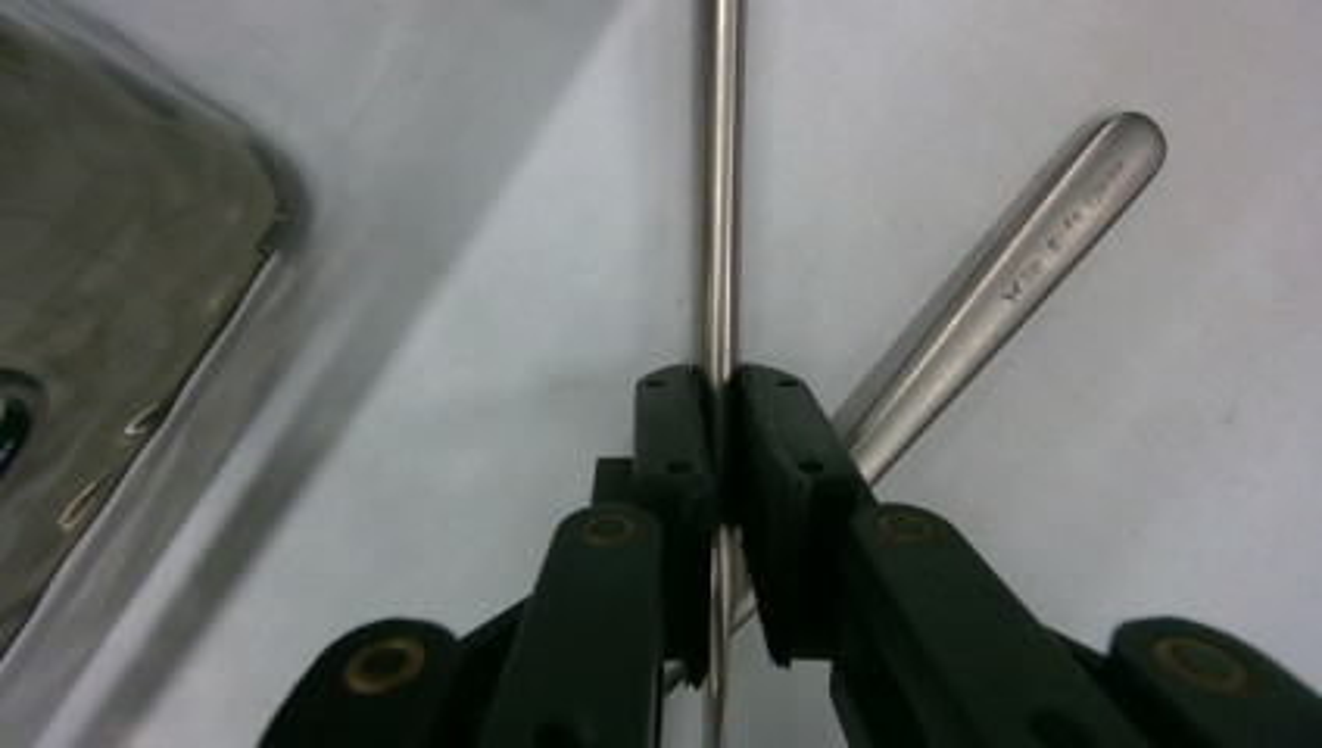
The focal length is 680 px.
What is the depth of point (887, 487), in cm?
11.8
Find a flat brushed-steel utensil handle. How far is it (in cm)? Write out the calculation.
Location: (999, 282)
Endpoints: (974, 268), (1028, 316)
Span in the image = sqrt((1028 - 974)^2 + (316 - 268)^2) = 72 px
Physical span ≈ 1.3 cm
Distance from the camera = focal length * physical span / span in the image = 680 * 1.3 / 72 = 12.3 cm
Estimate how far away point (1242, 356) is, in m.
0.12
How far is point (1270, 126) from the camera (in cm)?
11.4
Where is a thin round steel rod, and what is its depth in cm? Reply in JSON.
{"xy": [718, 188], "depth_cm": 11.0}
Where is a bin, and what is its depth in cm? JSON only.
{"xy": [126, 313], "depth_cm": 8.2}
